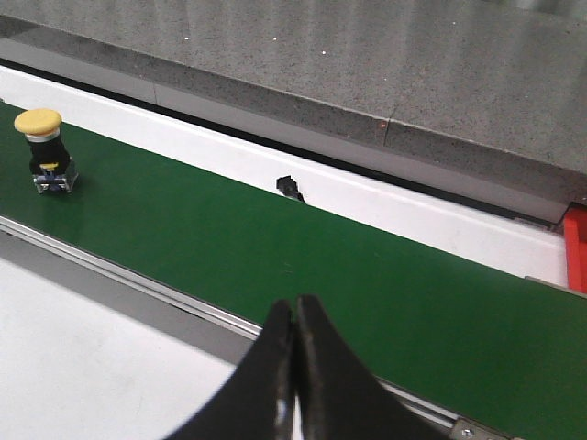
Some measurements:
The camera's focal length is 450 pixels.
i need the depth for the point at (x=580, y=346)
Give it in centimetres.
34.5
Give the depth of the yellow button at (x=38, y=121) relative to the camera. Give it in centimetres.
39.7
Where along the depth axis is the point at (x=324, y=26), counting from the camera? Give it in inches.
30.1
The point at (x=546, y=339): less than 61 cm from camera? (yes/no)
Yes
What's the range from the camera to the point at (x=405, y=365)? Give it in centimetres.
32.2
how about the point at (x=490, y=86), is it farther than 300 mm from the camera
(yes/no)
Yes
